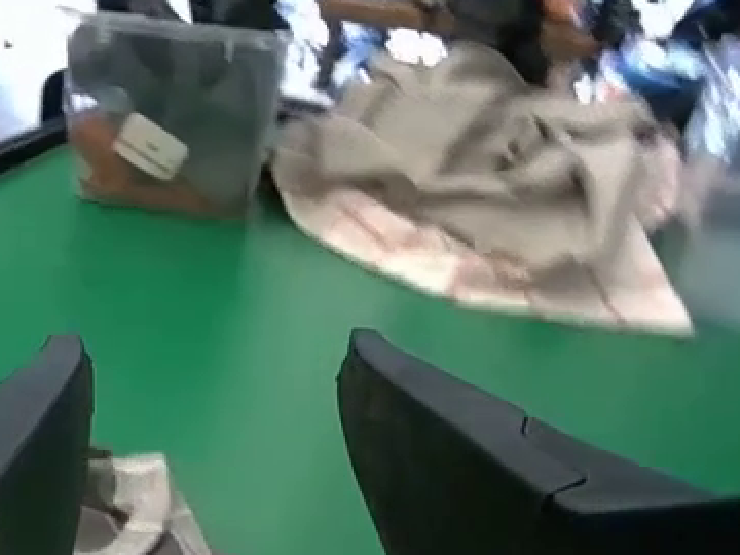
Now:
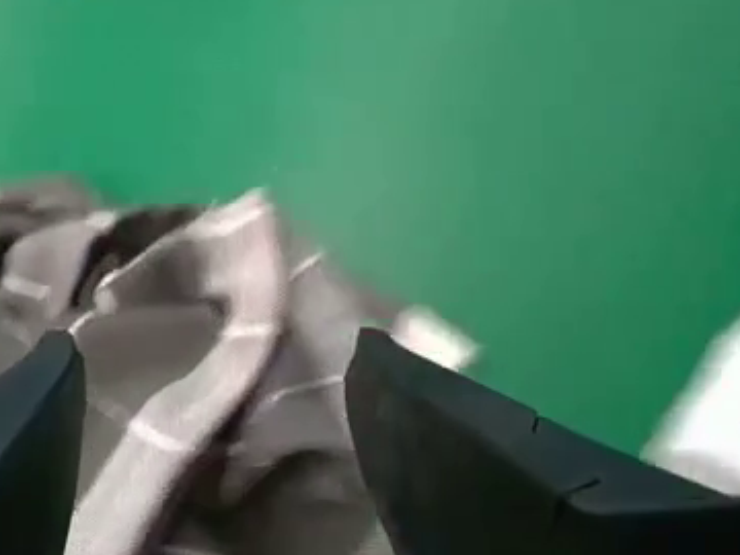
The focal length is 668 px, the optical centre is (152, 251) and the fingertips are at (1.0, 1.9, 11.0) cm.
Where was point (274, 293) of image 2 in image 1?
[165, 511]
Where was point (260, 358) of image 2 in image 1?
[149, 543]
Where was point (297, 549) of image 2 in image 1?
out of view
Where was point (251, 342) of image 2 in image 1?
[145, 534]
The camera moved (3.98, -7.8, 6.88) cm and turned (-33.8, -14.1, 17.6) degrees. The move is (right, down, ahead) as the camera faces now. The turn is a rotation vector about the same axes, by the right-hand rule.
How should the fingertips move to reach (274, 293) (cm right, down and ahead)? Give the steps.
Same point in image 1: (165, 511)
Lens distortion: small
Without the rotation = (165, 511) rotated by (33.8, 14.1, -17.6) degrees = (349, 66)
Shift in y = 66 - 293 = -227 px
Pixels from centre = 66 - 251 = -185 px
Depth = (focal length * move down - pixels from centre * move ahead) / shift = (668 * (-7.8) - (-185) * 6.88) / (-227) = (-5210.4 - (-1272.8)) / (-227) = -3937.6 / (-227) = 17.3 cm
Right of the camera = (x - centre x) * depth / focal length = (274 - 152) * 17.3 / 668 = 3.2 cm
Down from the camera = (y - centre y) * depth / focal length = (293 - 251) * 17.3 / 668 = 1.1 cm
Offset = (right, down, depth) - fingertips = (3.2, 1.1, 17.3) - (1.0, 1.9, 11.0) = (2.2, -0.8, 6.3) cm
Is that point where the fingertips would close? no
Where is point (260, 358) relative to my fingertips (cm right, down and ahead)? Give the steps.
Same point in image 1: (149, 543)
Lens distortion: small
Without the rotation = (149, 543) rotated by (33.8, 14.1, -17.6) degrees = (340, 100)
Shift in y = 100 - 358 = -258 px
Pixels from centre = 100 - 251 = -151 px
Depth = (focal length * move down - pixels from centre * move ahead) / shift = (668 * (-7.8) - (-151) * 6.88) / (-258) = (-5210.4 - (-1038.88)) / (-258) = -4171.52 / (-258) = 16.2 cm
Right of the camera = (x - centre x) * depth / focal length = (260 - 152) * 16.2 / 668 = 2.6 cm
Down from the camera = (y - centre y) * depth / focal length = (358 - 251) * 16.2 / 668 = 2.6 cm
Offset = (right, down, depth) - fingertips = (2.6, 2.6, 16.2) - (1.0, 1.9, 11.0) = (1.6, 0.7, 5.2) cm
Is that point where the fingertips would close? no
